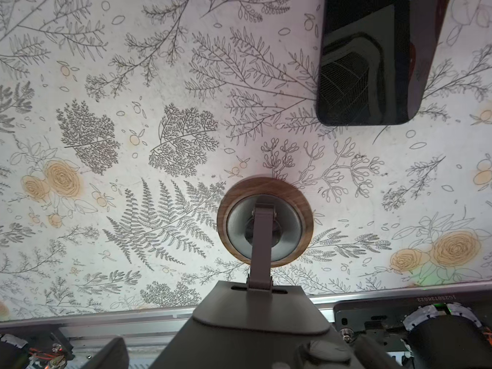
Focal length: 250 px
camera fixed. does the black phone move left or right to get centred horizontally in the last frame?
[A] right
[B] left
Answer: [B] left
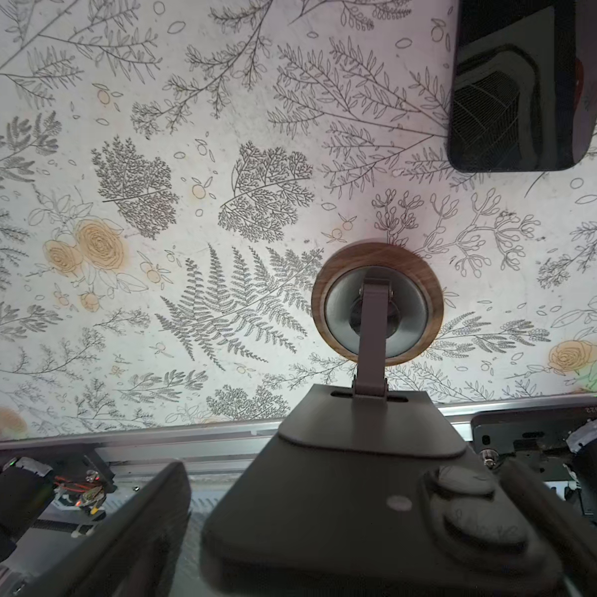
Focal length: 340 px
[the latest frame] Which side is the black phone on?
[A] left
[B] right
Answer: [B] right
